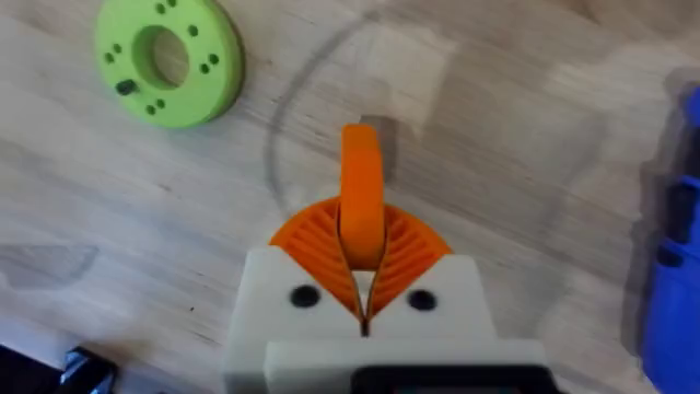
How far away from the viewer does the spot at pixel (349, 107) sit? Tell me briefly.
Answer:
The depth is 0.261 m.
From where the camera is, is the spot at pixel (177, 213) the more distant one compared to the spot at pixel (125, 41)?
Answer:
yep
distance from camera to the spot at pixel (242, 145)? Tell me briefly.
Answer:
Depth: 0.281 m.
How far apart are the spot at pixel (206, 242) and the spot at pixel (349, 107) in real space, point to point? Tell me briefly.
Answer:
My estimate is 0.158 m.
how far apart the spot at pixel (125, 41) and the spot at pixel (231, 54)
Tell me briefly.
Answer:
About 0.066 m apart.
Is it the case that the spot at pixel (231, 54) lies farther from the camera than the spot at pixel (494, 301)?
Answer:
nope
